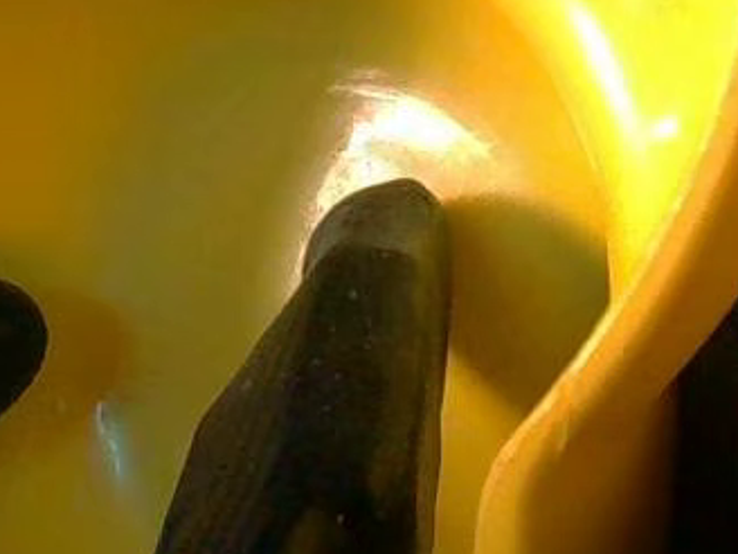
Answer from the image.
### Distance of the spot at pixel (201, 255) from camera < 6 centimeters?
nope

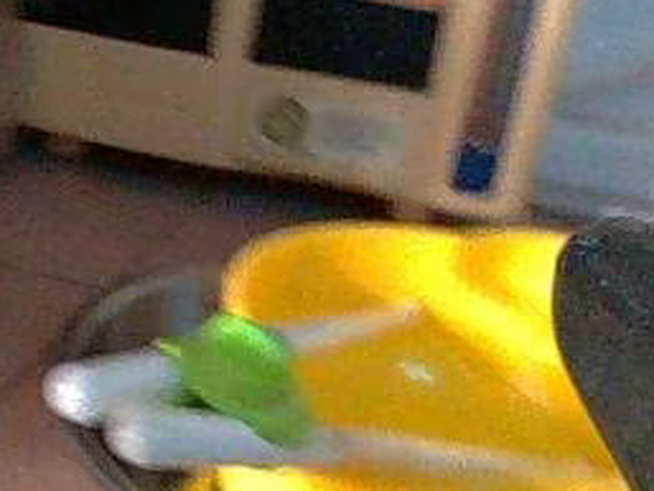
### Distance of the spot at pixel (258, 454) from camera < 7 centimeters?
nope

